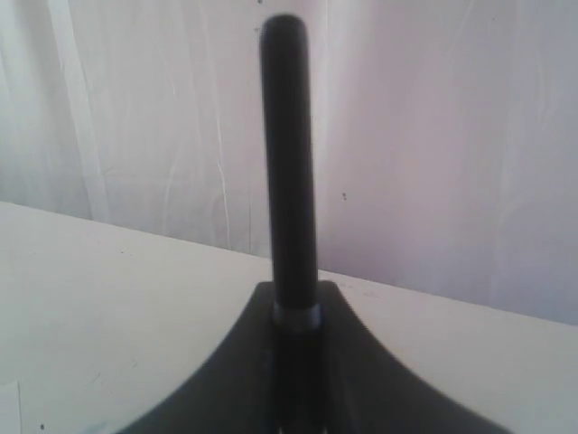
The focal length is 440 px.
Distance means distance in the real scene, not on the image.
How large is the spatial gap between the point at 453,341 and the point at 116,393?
363 mm

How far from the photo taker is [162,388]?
17.44 inches

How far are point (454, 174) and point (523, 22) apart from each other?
204mm

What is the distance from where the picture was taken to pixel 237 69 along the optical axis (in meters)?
0.736

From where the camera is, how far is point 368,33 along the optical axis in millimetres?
625

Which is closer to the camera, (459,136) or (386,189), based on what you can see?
(459,136)

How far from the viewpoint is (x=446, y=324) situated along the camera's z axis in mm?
540

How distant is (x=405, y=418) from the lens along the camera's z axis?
0.062 metres

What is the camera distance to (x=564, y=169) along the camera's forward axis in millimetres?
568

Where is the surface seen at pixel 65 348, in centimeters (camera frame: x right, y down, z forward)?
(-24.9, 16.8, 50.2)

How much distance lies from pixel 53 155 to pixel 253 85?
0.571 meters

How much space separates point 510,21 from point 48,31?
854mm

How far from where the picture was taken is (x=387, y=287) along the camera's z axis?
62.1 cm

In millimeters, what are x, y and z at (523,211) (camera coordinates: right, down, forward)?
(315, 17, 601)

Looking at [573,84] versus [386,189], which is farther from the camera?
[386,189]

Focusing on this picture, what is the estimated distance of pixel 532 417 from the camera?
15.93 inches

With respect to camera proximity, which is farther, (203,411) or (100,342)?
(100,342)
